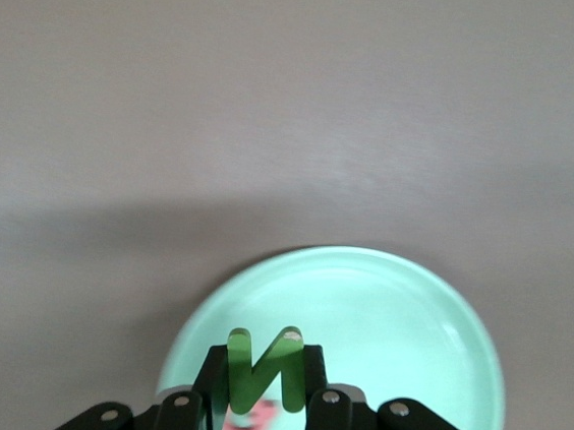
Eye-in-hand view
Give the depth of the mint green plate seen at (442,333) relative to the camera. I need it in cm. 23.9
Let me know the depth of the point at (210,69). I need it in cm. 23.4
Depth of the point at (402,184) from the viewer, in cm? 24.3
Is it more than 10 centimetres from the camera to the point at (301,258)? yes
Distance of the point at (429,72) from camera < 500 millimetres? yes
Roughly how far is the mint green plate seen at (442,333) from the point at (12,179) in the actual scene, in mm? 273
